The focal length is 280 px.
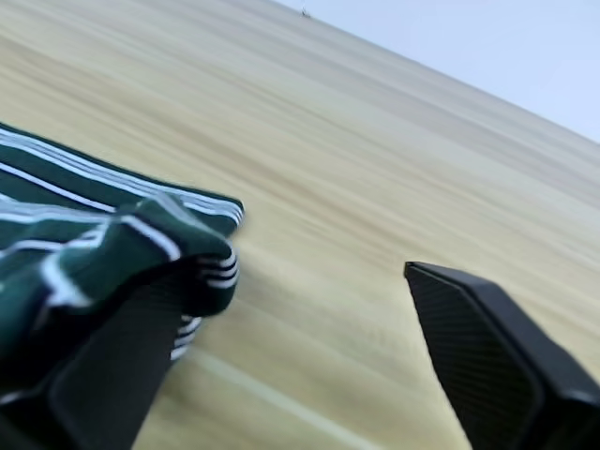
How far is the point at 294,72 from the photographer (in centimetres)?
31.8

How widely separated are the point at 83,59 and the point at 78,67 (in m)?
0.01

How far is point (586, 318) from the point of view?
0.17 m

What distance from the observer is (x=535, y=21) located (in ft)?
1.28

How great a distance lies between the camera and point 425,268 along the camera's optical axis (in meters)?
0.09

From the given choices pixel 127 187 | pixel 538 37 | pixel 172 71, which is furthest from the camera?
pixel 538 37

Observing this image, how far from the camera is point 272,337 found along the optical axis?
0.11 meters

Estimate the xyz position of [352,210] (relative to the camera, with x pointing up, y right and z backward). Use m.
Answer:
(0.020, 0.033, -0.179)

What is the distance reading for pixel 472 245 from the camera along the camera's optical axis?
0.19 m

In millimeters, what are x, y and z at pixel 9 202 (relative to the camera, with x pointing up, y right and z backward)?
(17, -121, -117)

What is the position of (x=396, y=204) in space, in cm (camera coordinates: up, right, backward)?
(2.6, 6.7, -19.7)

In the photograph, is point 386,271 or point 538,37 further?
point 538,37

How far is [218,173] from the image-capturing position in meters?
0.17

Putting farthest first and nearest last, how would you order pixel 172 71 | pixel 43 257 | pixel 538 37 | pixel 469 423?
pixel 538 37
pixel 172 71
pixel 43 257
pixel 469 423

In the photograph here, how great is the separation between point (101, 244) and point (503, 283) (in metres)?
0.20

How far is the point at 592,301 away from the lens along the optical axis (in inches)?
7.26

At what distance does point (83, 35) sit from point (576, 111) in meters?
0.64

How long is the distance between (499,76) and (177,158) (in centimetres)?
52.4

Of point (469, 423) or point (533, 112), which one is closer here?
point (469, 423)

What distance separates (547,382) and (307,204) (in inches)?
5.37

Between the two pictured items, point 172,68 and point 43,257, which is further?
point 172,68

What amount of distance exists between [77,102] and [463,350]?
239 millimetres

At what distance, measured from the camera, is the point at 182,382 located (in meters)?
0.09
